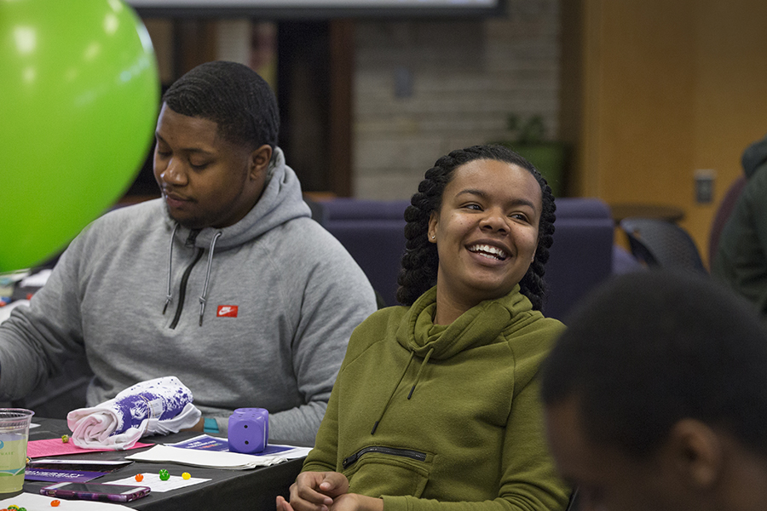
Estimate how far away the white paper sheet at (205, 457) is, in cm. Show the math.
Endpoints: (126, 457), (285, 459)
Real size ~ 20.2 cm
Size in the image = sqrt((285 - 126)**2 + (459 - 457)**2) = 159 px
Focal length ~ 2430 px
Distance = focal length * real size / size in the image = 2430 * 20.2 / 159 = 308.7 cm
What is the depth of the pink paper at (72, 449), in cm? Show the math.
Endpoints: (27, 455), (153, 443)
Real size ~ 16.3 cm
Size in the image = sqrt((153 - 27)**2 + (455 - 443)**2) = 127 px
Distance = focal length * real size / size in the image = 2430 * 16.3 / 127 = 311.9 cm
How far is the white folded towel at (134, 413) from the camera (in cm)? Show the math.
Endpoints: (71, 437), (193, 396)
Real size ~ 16.7 cm
Size in the image = sqrt((193 - 71)**2 + (437 - 396)**2) = 129 px
Distance = focal length * real size / size in the image = 2430 * 16.7 / 129 = 314.6 cm
